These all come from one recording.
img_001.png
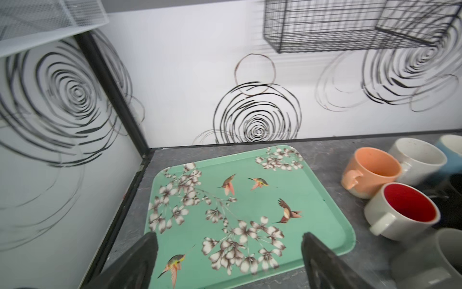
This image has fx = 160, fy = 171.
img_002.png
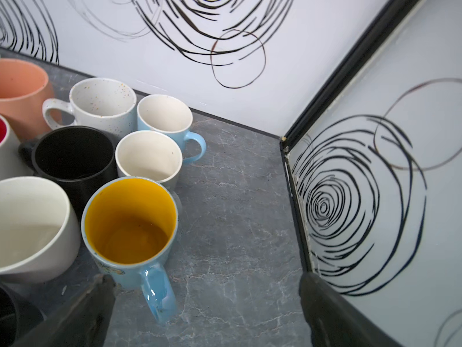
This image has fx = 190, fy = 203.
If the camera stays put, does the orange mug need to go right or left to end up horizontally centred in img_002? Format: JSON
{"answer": "right"}

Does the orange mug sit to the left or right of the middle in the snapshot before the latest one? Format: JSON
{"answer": "right"}

